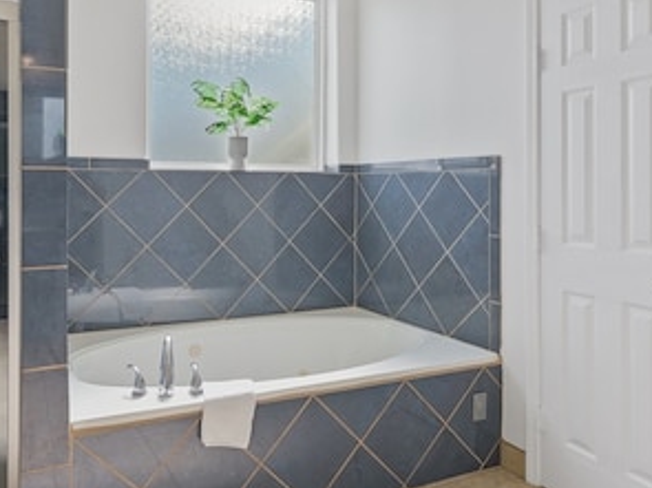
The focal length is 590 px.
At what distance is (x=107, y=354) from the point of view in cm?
260

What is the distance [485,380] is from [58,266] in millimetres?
1751

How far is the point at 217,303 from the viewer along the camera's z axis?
120 inches

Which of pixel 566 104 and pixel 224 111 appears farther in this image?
pixel 224 111

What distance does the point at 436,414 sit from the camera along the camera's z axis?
8.09ft

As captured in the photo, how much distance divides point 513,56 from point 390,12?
0.91m

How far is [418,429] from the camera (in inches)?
95.3

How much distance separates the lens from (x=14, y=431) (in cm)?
179

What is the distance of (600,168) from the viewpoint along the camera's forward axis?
7.05 ft

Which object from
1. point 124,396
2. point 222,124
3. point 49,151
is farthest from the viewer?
point 222,124

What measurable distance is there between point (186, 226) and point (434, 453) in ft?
4.96

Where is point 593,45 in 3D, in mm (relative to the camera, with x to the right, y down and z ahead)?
(934, -715, 2128)

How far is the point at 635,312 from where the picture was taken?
6.83ft

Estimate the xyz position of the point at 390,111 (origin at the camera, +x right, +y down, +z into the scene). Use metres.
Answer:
(0.32, -0.72, 3.14)

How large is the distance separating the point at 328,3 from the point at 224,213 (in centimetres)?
139

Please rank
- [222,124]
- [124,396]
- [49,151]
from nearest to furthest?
1. [49,151]
2. [124,396]
3. [222,124]

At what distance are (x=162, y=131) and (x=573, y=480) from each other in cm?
234

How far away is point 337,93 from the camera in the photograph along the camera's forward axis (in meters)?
3.34

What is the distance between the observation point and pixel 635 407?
2114 millimetres

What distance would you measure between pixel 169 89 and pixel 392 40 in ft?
3.96

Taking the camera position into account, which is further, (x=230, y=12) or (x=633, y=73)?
(x=230, y=12)

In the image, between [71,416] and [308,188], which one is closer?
[71,416]

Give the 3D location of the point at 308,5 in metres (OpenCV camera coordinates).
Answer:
(-0.12, -1.40, 3.34)
